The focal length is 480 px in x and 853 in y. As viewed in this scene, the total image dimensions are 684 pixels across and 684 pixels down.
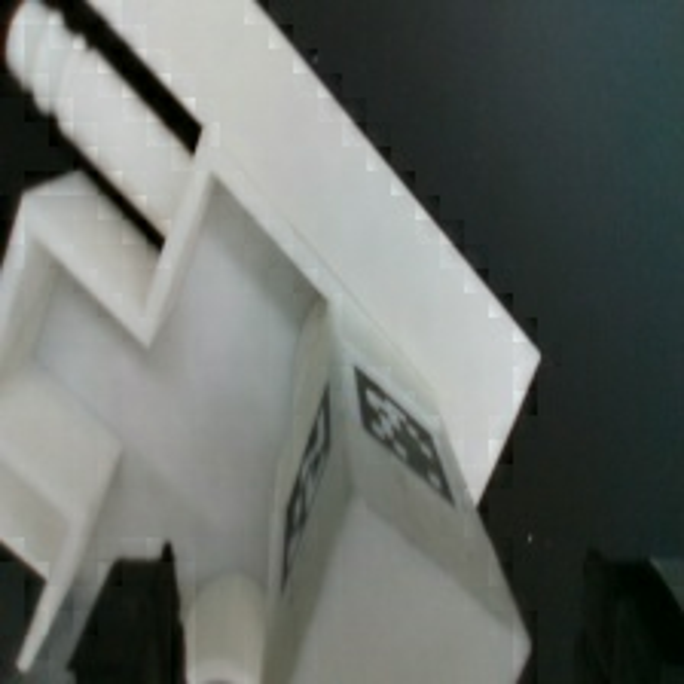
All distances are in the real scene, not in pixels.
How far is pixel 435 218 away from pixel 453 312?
31mm

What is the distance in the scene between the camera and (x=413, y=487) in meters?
0.08

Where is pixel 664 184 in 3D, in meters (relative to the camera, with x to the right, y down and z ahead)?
(0.101, -0.027, 0.154)

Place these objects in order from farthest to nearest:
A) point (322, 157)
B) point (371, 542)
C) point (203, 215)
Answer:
1. point (203, 215)
2. point (322, 157)
3. point (371, 542)

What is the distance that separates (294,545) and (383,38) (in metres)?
0.09

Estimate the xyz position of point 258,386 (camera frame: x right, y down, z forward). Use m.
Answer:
(-0.028, 0.009, 0.154)

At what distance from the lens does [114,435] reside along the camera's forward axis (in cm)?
15.4

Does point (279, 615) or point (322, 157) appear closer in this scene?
point (279, 615)

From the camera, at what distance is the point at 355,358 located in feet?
0.35

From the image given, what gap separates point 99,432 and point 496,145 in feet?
0.43

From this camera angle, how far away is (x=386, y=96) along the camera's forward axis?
0.470ft

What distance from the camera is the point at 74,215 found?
0.419 feet

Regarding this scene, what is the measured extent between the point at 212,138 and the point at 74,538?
74 millimetres

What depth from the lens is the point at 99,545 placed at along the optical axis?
0.16 m

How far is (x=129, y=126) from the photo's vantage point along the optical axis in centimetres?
12.6

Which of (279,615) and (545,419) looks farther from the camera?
(545,419)

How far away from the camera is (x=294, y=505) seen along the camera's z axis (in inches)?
3.92

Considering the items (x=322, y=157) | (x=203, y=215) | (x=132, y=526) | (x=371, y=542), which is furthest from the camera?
(x=132, y=526)

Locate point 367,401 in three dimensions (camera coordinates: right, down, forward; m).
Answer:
(0.004, 0.007, 0.095)

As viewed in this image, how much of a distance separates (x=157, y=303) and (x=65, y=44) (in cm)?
4.4

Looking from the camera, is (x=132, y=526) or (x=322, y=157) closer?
(x=322, y=157)

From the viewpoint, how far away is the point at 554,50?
0.476 feet

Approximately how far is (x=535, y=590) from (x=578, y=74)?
0.10 meters
